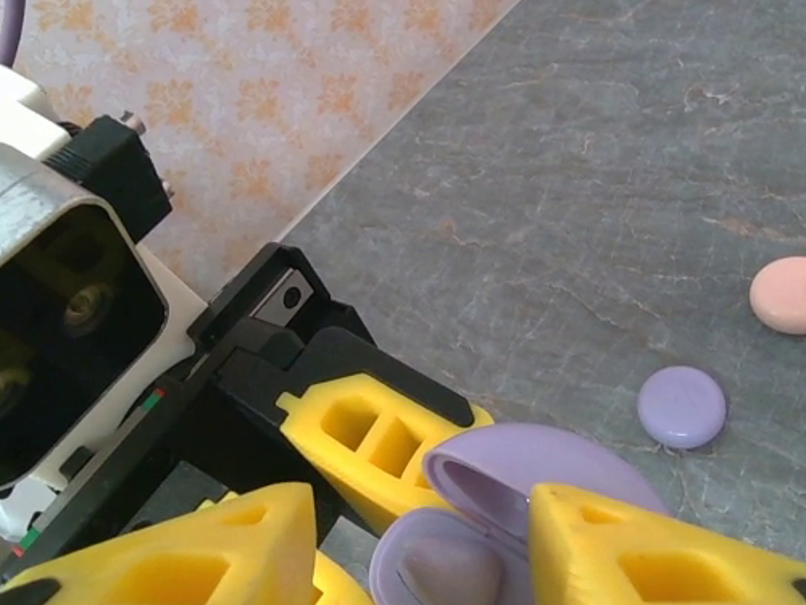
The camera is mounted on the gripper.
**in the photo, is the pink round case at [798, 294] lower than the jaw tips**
no

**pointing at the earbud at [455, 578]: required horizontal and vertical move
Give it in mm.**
right: 5, then down: 16

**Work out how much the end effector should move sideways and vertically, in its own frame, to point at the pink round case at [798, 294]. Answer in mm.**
right: 220, then down: 98

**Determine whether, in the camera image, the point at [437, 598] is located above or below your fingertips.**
below

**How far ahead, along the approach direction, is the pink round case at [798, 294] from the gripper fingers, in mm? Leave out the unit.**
255

